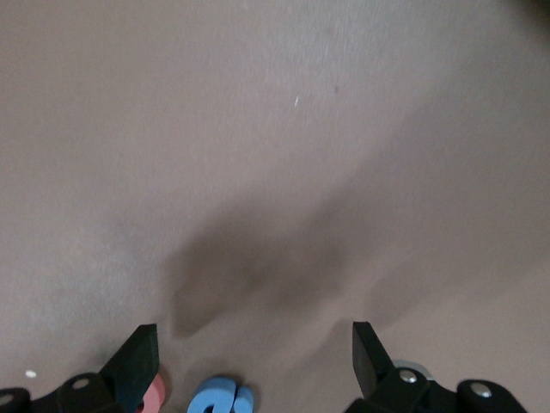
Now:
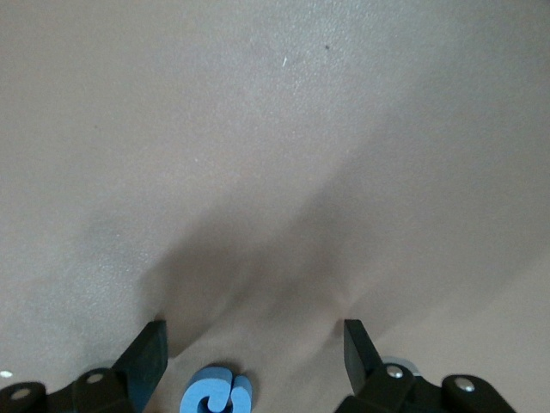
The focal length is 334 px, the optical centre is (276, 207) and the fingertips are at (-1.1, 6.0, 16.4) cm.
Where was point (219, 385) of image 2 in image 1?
[223, 395]
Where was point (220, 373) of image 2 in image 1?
[224, 384]
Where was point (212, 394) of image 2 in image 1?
[217, 403]
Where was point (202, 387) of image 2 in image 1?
[207, 397]
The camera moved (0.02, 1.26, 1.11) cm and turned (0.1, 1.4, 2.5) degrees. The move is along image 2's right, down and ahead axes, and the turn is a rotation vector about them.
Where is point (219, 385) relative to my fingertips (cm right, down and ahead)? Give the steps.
Match in image 1: (223, 395)
Lens distortion: small
Corrected for the turn = (223, 395) rotated by (-0.1, -1.4, -2.5) degrees = (223, 399)
Parallax in y = 399 − 385 = 14 px
Pixels from centre = 399 − 207 = 192 px
Depth = (focal length × move down − pixels from centre × move ahead) / parallax = (334 × 1.26 − 192 × 1.11) / 14 = (420.84 − 213.12) / 14 = 207.72 / 14 = 14.8 cm
Right of the camera = (x − centre x) × depth / focal length = (219 − 276) × 14.8 / 334 = -2.5 cm
Down from the camera = (y − centre y) × depth / focal length = (385 − 207) × 14.8 / 334 = 7.9 cm
Offset = (right, down, depth) − fingertips = (-2.5, 7.9, 14.8) − (-1.1, 6.0, 16.4) = (-1.4, 1.9, -1.6) cm
If I closed now, would that point be between the fingertips? no
